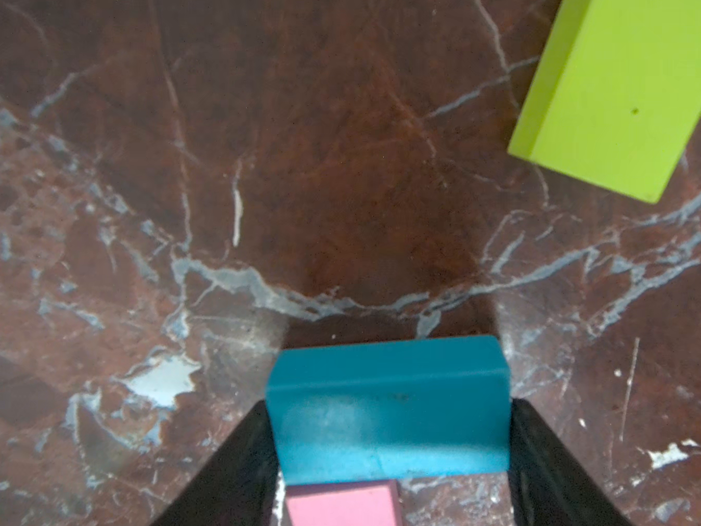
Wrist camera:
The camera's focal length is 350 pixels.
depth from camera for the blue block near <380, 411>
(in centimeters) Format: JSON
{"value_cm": 8.5}
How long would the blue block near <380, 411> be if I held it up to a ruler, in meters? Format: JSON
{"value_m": 0.059}
